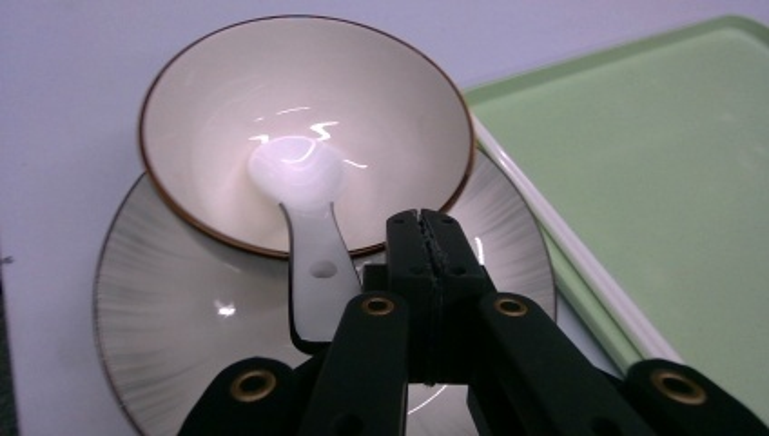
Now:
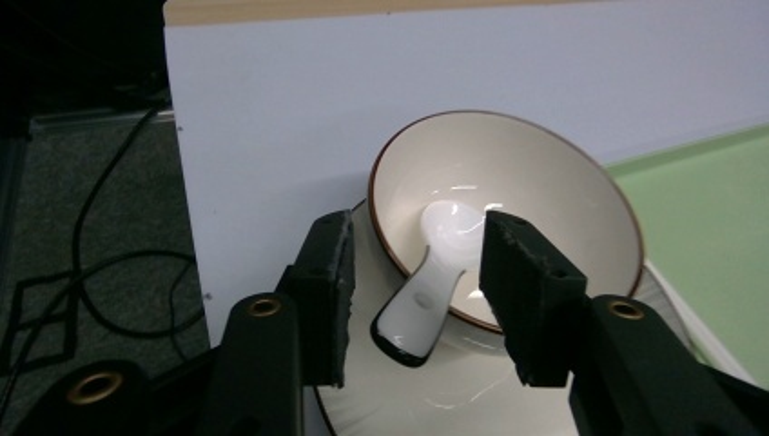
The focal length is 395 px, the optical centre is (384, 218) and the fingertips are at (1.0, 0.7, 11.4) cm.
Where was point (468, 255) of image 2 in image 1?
[319, 184]
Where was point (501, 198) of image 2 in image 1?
[334, 115]
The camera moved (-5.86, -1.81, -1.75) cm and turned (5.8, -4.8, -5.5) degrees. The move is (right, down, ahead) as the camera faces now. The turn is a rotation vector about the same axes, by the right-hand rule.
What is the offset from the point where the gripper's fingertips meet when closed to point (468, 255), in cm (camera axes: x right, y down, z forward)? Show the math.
In image 1: (319, 184)
Lens distortion: small
With the camera's turn undone = (319, 184) rotated by (-5.8, 4.8, 5.5) degrees = (354, 220)
Parallax in x = 354 - 468 = -114 px
Pixels from centre = 354 - 384 = -30 px
Depth = (focal length * move right - pixels from centre * move ahead) / parallax = (395 * (-5.86) - (-30) * (-1.75)) / (-114) = (-2314.7 - 52.5) / (-114) = -2367.2 / (-114) = 20.8 cm
Right of the camera = (x - centre x) * depth / focal length = (468 - 384) * 20.8 / 395 = 4.4 cm
Down from the camera = (y - centre y) * depth / focal length = (255 - 218) * 20.8 / 395 = 1.9 cm
From the fingertips = (right, down, depth) - fingertips = (4.4, 1.9, 20.8) - (1.0, 0.7, 11.4) = (3.4, 1.2, 9.4) cm
Is that point where the fingertips would close? no
